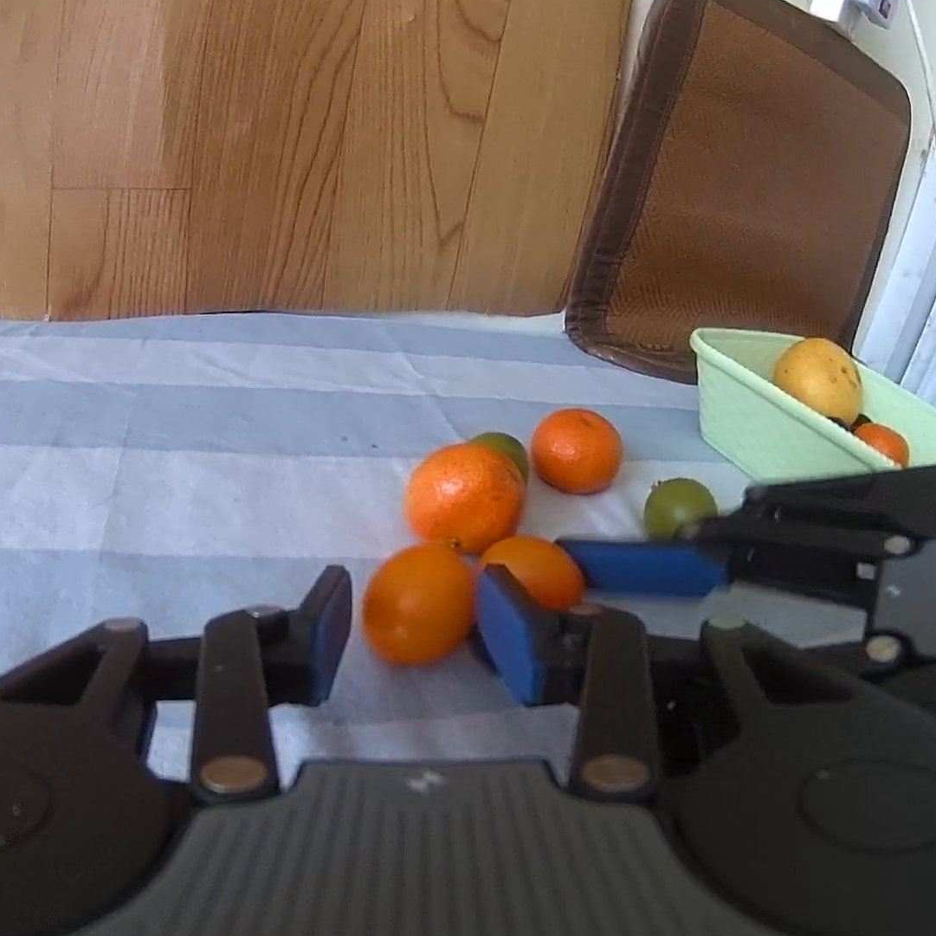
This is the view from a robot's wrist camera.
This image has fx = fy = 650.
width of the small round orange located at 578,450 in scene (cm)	3.8
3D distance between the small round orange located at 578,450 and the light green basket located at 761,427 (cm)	11.3
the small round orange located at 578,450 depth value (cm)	25.1
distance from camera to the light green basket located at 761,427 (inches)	11.4
